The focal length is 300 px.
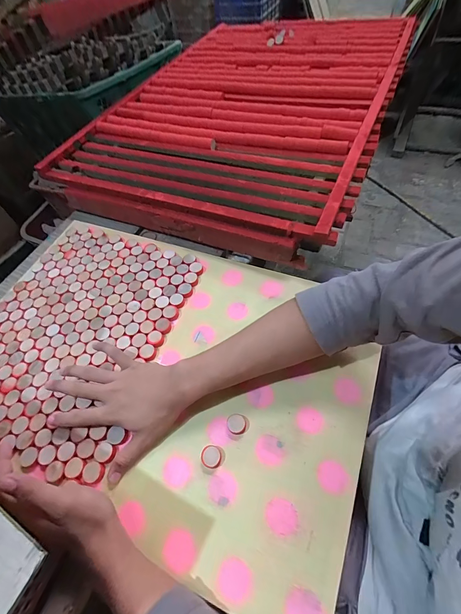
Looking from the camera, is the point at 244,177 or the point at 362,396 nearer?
the point at 362,396

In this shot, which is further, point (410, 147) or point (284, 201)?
point (410, 147)

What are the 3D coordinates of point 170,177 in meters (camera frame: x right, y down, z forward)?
(-0.116, -0.249, 0.574)

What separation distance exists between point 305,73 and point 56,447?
0.91 metres

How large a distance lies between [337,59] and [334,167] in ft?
1.42

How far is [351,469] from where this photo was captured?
0.33 m

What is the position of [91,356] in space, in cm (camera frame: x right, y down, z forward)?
(-20.0, 7.2, 42.7)

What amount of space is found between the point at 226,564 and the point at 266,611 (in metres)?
0.05

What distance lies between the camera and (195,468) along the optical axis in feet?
1.14

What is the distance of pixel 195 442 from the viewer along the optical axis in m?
0.36

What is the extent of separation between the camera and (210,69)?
0.77 m

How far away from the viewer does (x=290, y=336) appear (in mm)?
328

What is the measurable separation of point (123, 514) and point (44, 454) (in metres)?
0.12

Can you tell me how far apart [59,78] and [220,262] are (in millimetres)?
663

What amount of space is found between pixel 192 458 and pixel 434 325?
0.29 meters

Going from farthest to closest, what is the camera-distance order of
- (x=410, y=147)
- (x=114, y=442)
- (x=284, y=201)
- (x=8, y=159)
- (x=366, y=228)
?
(x=410, y=147) > (x=366, y=228) > (x=8, y=159) > (x=284, y=201) > (x=114, y=442)

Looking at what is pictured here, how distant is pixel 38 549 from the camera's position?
0.17 meters

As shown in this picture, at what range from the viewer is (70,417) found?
0.35 m

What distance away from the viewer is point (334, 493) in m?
0.32

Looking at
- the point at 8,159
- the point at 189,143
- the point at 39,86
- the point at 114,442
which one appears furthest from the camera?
the point at 8,159

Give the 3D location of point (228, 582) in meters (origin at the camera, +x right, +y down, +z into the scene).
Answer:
(-0.002, 0.270, 0.292)

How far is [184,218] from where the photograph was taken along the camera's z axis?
0.51 meters

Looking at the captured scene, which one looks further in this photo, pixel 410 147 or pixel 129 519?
pixel 410 147
